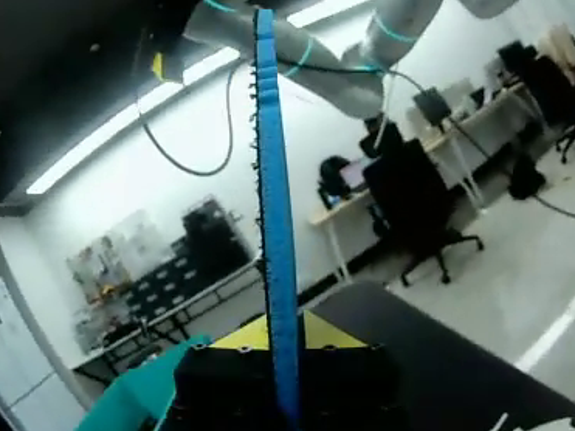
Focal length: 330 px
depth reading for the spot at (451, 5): 3.23 m
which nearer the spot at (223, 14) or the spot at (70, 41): The spot at (223, 14)
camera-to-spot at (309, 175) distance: 3.22 m
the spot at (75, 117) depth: 2.75 m
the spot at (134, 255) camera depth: 2.82 m
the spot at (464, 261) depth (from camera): 2.07 m
